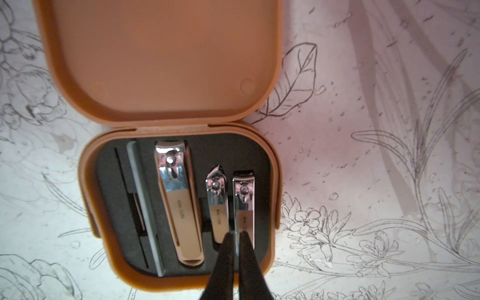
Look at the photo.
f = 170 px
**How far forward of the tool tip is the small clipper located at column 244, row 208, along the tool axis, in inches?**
0.5 in

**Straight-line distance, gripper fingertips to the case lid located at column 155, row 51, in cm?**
10.5 cm

